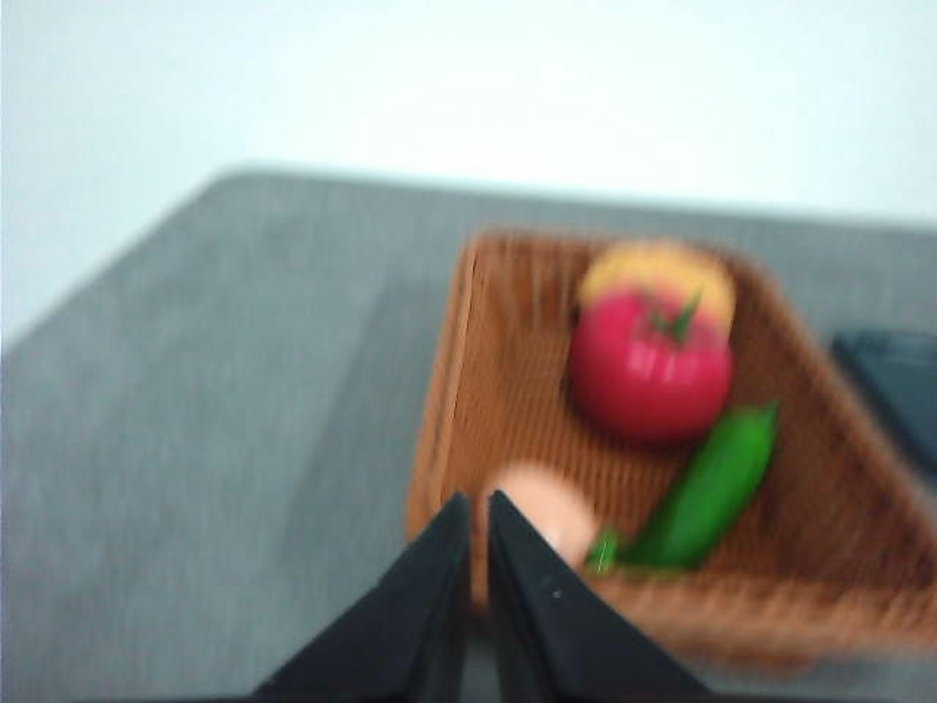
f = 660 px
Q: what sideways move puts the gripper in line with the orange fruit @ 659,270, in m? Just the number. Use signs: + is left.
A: -0.106
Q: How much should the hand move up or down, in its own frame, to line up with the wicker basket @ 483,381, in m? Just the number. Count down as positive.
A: 0.066
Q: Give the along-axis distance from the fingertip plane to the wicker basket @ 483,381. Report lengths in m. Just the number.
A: 0.218
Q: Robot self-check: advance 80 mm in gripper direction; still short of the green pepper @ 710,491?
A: yes
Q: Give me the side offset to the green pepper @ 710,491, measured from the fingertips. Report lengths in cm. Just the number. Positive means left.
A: -9.8
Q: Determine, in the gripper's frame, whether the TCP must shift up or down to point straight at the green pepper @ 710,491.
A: down
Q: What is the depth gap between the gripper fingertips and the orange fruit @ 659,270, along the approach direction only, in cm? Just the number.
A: 28.4
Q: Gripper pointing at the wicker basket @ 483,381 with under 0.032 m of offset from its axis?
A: no
